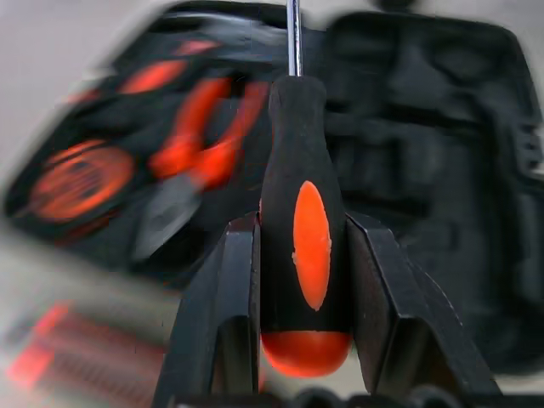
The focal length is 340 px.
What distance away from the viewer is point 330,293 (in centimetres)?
7.4

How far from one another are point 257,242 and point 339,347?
0.03 metres

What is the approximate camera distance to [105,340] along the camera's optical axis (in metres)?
0.15

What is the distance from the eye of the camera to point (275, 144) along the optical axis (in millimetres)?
97

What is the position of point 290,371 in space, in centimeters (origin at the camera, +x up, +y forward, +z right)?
(-3.6, 7.3, 0.4)

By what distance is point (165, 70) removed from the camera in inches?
8.99

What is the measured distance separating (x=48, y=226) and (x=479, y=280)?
0.702ft

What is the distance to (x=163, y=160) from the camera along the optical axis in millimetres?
189

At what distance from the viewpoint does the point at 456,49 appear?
9.25 inches

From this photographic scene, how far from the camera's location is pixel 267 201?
8.5cm

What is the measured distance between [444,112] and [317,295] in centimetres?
18.3

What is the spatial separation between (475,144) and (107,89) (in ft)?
0.76

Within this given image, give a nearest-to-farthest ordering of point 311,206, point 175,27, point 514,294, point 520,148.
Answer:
point 311,206
point 514,294
point 520,148
point 175,27

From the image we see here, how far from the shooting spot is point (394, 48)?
0.24 m

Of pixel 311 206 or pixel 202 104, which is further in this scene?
pixel 202 104

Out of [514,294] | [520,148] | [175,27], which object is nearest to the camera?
[514,294]

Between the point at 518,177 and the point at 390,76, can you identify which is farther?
the point at 390,76

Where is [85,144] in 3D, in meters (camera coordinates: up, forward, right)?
(0.036, 0.199, -0.111)

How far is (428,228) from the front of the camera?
0.17 metres

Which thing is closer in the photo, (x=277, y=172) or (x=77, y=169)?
(x=277, y=172)

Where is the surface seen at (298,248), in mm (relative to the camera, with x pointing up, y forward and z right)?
(-10, 75, 6)
